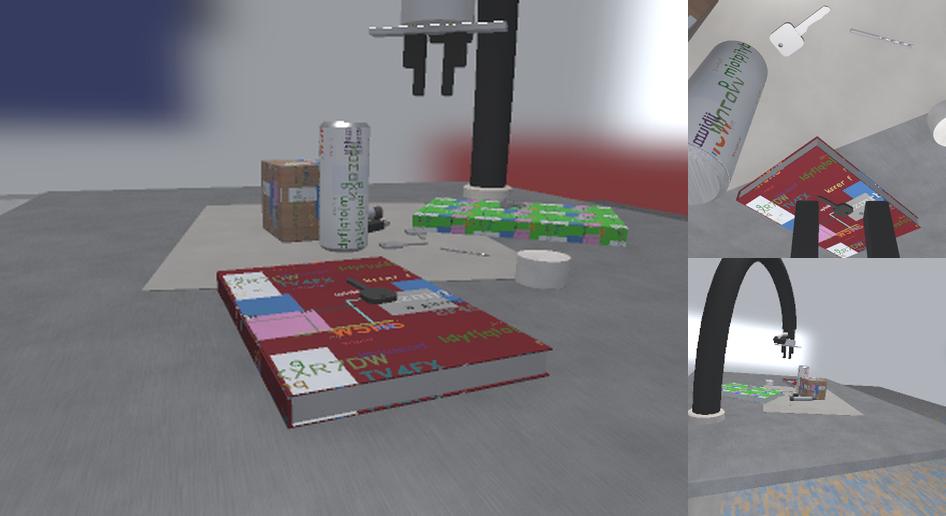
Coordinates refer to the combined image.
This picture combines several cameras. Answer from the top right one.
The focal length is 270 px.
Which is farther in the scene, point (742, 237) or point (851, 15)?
point (742, 237)

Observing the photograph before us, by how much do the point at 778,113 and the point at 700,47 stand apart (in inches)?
3.71

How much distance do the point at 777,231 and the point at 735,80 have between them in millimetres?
315

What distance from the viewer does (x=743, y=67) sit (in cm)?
20.9

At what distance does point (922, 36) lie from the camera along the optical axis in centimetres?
22.9

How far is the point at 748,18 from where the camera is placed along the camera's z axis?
0.23 m

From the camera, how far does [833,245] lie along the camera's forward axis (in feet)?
1.40

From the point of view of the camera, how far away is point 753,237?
0.45 meters

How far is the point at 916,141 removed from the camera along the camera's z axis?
1.007 feet

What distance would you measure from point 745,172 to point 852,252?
22.4 centimetres

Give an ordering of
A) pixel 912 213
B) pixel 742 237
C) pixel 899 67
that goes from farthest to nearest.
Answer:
pixel 742 237, pixel 912 213, pixel 899 67

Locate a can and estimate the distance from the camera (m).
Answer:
(707, 126), 0.152 m

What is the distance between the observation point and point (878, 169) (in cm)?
33.7

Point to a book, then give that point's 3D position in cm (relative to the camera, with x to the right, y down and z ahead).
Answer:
(829, 183), at (1.6, 6.6, 33.1)

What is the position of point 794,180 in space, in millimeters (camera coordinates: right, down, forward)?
(-27, 62, 330)

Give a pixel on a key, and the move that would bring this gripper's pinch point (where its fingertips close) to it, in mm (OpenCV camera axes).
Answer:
[794, 33], offset (-29, -113, 111)

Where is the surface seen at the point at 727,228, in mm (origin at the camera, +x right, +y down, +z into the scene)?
(-142, 159, 438)

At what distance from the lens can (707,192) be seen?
0.514 ft

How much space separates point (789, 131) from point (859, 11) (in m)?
0.14
